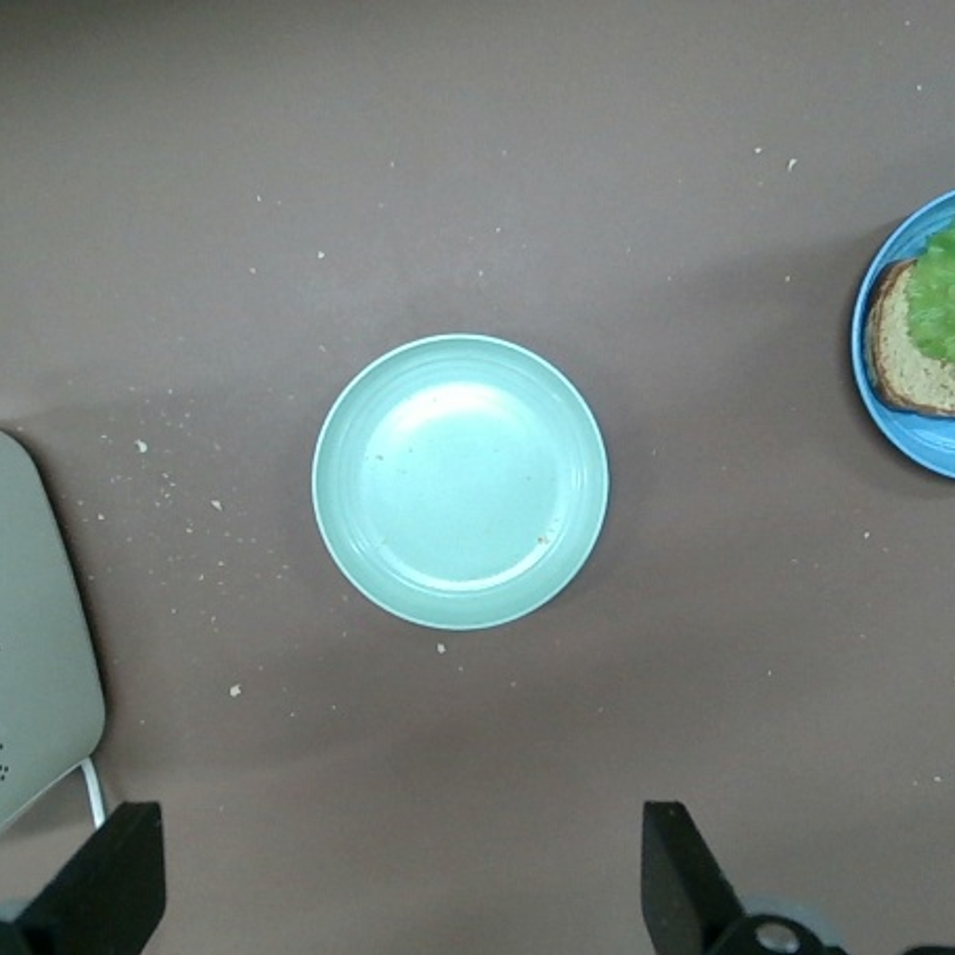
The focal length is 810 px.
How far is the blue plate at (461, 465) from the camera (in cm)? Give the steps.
Physical span ~ 19.8 cm
Edges: (459, 336), (459, 629)
Span in pixels = 629 - 336 = 293 px
Distance = focal length * physical span / span in pixels = 810 * 19.8 / 293 = 54.7 cm
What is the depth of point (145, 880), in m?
0.143
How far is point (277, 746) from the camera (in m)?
0.583
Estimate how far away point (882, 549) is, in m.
0.571
